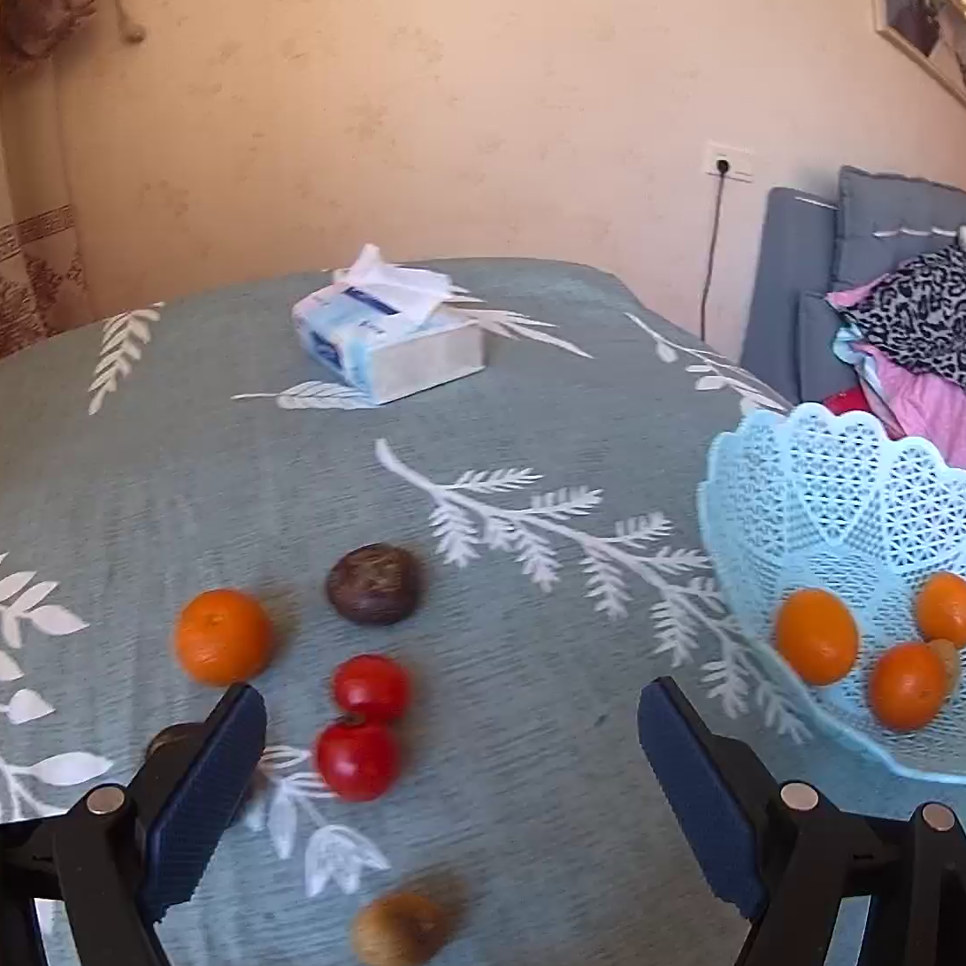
**If you spun the picture half a turn, which of the brown kiwi or the dark wrinkled fruit at 374,584 would sit higher in the frame? Return JSON.**
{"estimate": "the brown kiwi"}

**If only the right half of the picture were kept, would the part of the basket at 865,504 be cropped out? Return JSON.**
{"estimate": "no"}

**A hand reaching in from which edge of the photo is more likely to knock the basket at 865,504, left or right? Return JSON.**
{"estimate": "right"}

